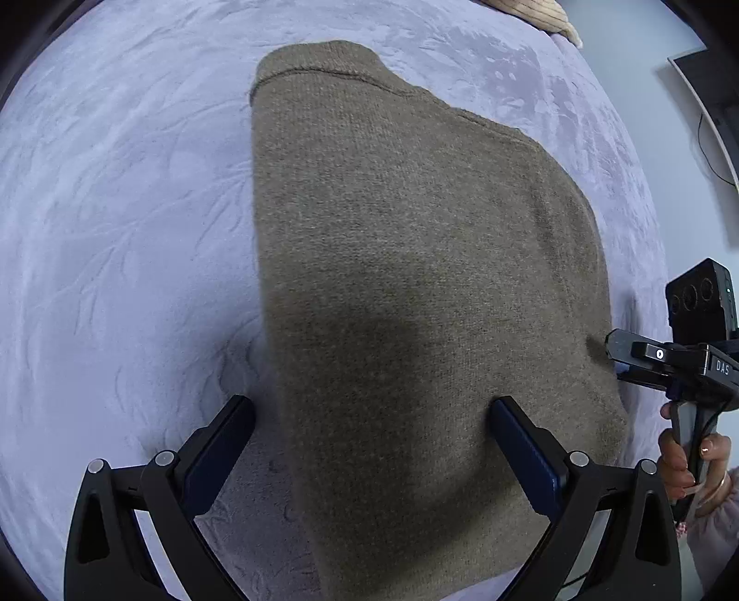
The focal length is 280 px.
Could you estimate how far the point at <544, 203> is from the camera? Give it in mm. Leave out the unit.
148

Which one is more in the foreground, the point at <272, 417> or the point at <351, 277>?
point at <351, 277>

For my depth test, please say which of the point at <525, 197> and the point at <414, 432> is the farther object.
point at <525, 197>

If I'm looking through this camera, how far away is the point at <484, 301>? Give it in mm. Leave out the unit.
119

How far is the point at <525, 197> to the point at <272, 417>? Give it in mm. Leave out the unit.
178

If you measured straight from the point at <544, 203> to the point at <484, 301> with a ruler, what would you get? Give it in mm. Leave out the unit.
93

What's the distance from my viewpoint to the point at <544, 207>? Give it in mm. Leave out the unit.
148

